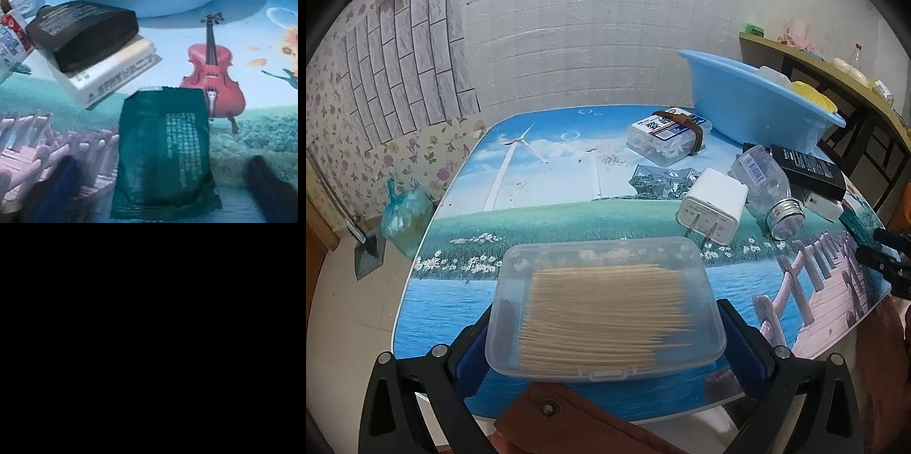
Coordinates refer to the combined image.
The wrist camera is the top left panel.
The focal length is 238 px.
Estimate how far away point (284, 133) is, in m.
0.135
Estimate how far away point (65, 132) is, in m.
0.136
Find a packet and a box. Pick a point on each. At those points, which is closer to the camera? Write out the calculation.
Packet: pixel (165, 161), depth ≈ 11.7 cm
Box: pixel (113, 74), depth ≈ 14.7 cm
Depths: 11.7 < 14.7
Closer to the camera: packet
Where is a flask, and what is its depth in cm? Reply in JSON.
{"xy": [88, 33], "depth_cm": 13.0}
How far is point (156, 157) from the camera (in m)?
0.118
